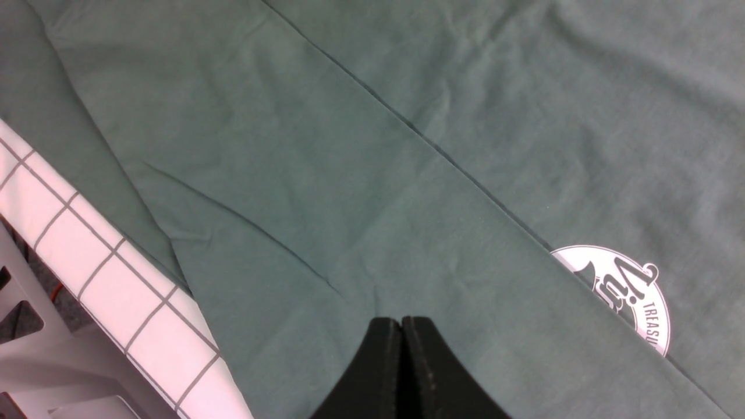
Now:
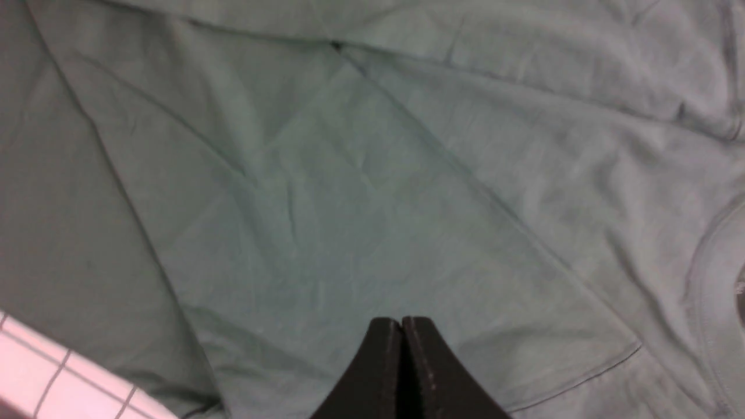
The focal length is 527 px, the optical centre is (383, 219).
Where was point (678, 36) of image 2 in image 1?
out of view
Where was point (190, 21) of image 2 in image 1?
out of view
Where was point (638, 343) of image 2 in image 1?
out of view
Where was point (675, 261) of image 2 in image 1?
out of view
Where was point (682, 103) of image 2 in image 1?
out of view
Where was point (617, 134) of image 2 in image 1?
out of view
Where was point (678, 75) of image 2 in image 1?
out of view
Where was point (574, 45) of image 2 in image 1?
out of view
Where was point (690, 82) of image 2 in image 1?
out of view
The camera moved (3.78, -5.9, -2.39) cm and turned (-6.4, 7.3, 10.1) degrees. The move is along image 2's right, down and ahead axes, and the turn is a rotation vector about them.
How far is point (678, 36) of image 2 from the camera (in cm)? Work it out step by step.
In image 1: out of view, so can't triangulate
Depth by eye ~ 33.5 cm
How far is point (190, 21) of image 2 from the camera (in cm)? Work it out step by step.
In image 1: out of view, so can't triangulate
Depth by eye ~ 35.7 cm
